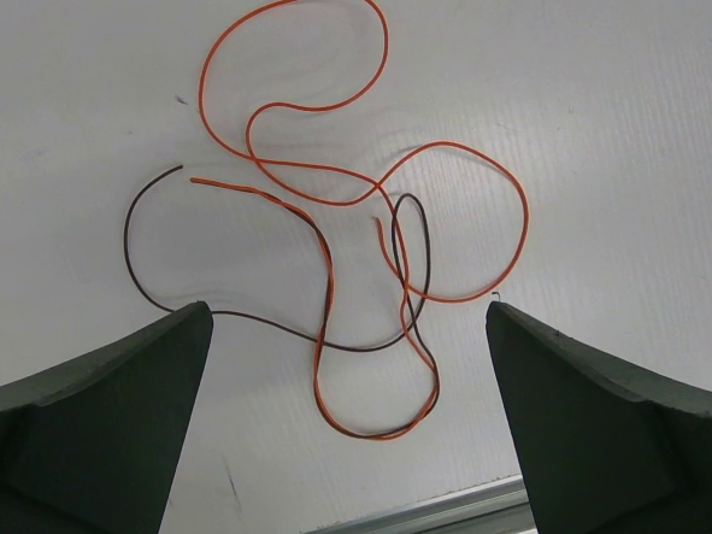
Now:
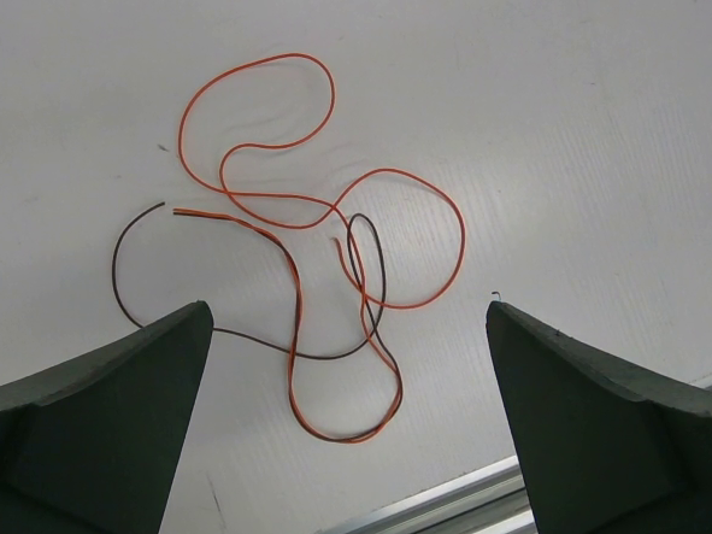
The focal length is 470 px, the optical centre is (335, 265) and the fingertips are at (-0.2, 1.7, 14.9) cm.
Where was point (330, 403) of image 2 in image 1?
[359, 397]
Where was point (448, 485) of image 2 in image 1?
[479, 487]
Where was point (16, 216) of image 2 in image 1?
[18, 172]
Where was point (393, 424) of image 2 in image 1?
[426, 423]
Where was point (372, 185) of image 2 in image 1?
[425, 159]
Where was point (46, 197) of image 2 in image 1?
[50, 152]
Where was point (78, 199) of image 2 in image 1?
[86, 157]
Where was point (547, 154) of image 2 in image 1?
[640, 129]
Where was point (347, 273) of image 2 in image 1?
[387, 259]
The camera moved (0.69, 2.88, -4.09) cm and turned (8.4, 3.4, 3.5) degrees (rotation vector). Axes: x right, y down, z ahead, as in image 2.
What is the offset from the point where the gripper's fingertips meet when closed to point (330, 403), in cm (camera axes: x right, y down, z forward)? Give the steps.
Match in image 1: (359, 397)
Lens distortion: small
With the camera's turn undone = (359, 397) rotated by (-8.4, -3.4, -3.5) degrees = (342, 474)
Parallax in y = 474 - 403 = 71 px
Pixels from centre = 474 - 265 = 209 px
Depth = (focal length · move down - pixels from centre · move ahead) / parallax = (470 · 2.88 - 209 · (-4.09)) / 71 = (1353.6 - (-854.81)) / 71 = 2208.41 / 71 = 31.1 cm
Right of the camera = (x - centre x) · depth / focal length = (330 - 335) · 31.1 / 470 = -0.3 cm
Down from the camera = (y - centre y) · depth / focal length = (403 - 265) · 31.1 / 470 = 9.1 cm
From the fingertips = (right, down, depth) - fingertips = (-0.3, 9.1, 31.1) - (-0.2, 1.7, 14.9) = (-0.1, 7.4, 16.2) cm
Is that point where the fingertips would close? no
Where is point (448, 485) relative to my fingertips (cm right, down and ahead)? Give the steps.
Match in image 1: (479, 487)
Lens distortion: small
With the camera's turn undone = (479, 487) rotated by (-8.4, -3.4, -3.5) degrees = (476, 564)
Parallax in y = 564 - 485 = 79 px
Pixels from centre = 564 - 265 = 299 px
Depth = (focal length · move down - pixels from centre · move ahead) / parallax = (470 · 2.88 - 299 · (-4.09)) / 79 = (1353.6 - (-1222.91)) / 79 = 2576.51 / 79 = 32.6 cm
Right of the camera ≈ 8.1 cm
Down from the camera ≈ 15.4 cm
From the fingertips = (right, down, depth) - fingertips = (8.1, 15.4, 32.6) - (-0.2, 1.7, 14.9) = (8.3, 13.7, 17.7) cm
Is that point where the fingertips would close? no
